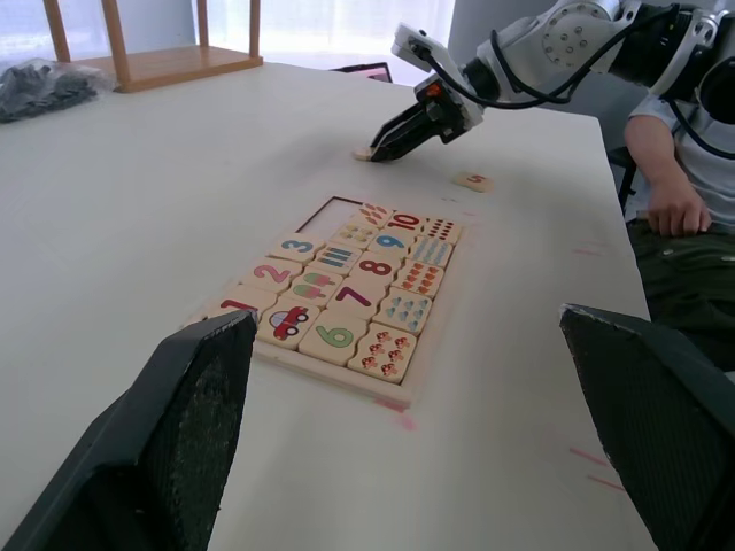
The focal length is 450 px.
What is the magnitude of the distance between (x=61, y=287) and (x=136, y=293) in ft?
0.140

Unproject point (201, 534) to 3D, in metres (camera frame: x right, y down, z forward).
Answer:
(-0.025, 0.040, 0.068)

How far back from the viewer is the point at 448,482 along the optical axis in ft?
0.594

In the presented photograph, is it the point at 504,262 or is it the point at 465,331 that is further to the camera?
the point at 504,262

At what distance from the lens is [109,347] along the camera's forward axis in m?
0.224

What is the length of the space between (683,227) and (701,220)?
1.21 inches

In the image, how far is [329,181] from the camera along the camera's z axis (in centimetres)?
42.3

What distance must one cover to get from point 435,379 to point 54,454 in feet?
0.546

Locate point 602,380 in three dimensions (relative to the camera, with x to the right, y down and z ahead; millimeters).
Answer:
(44, 20, 85)

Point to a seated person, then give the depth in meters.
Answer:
(677, 195), 0.859 meters

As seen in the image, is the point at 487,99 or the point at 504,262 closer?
the point at 504,262

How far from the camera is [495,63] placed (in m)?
0.417

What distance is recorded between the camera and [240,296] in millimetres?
263

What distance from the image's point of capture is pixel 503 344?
0.254m

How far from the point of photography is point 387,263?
0.307 metres

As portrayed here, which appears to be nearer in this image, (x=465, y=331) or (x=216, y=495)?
(x=216, y=495)

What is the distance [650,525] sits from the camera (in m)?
0.072

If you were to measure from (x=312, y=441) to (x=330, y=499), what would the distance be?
0.027m
